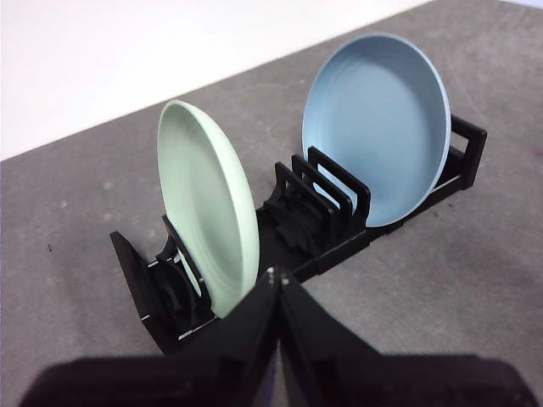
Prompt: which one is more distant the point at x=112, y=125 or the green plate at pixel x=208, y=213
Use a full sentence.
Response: When the point at x=112, y=125 and the green plate at pixel x=208, y=213 are compared by camera distance, the farther is the point at x=112, y=125.

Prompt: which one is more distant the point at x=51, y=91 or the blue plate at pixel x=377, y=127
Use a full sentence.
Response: When the point at x=51, y=91 and the blue plate at pixel x=377, y=127 are compared by camera distance, the farther is the point at x=51, y=91.

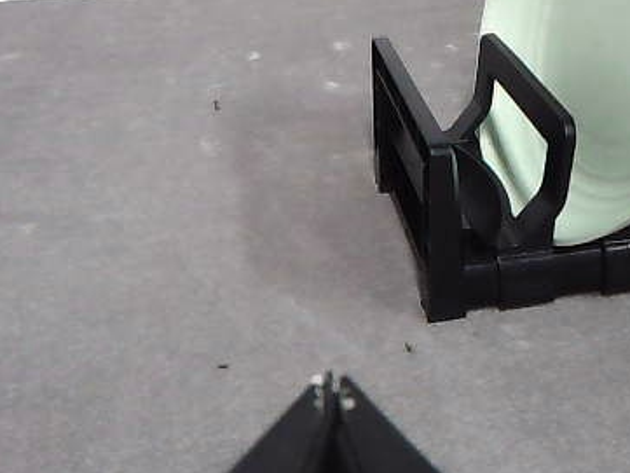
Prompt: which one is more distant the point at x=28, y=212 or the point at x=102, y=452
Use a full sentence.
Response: When the point at x=28, y=212 and the point at x=102, y=452 are compared by camera distance, the farther is the point at x=28, y=212.

